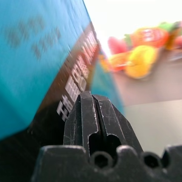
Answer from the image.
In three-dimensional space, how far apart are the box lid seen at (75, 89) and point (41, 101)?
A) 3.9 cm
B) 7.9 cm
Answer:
A
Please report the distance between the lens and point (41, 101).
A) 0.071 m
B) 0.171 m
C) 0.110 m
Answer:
A
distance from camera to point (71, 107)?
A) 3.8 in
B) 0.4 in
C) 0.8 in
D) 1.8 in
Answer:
A
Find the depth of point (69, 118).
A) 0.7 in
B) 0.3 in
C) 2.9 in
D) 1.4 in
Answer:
C
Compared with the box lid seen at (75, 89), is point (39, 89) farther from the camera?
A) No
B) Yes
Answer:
A
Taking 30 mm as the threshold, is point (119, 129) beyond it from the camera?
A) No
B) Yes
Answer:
B
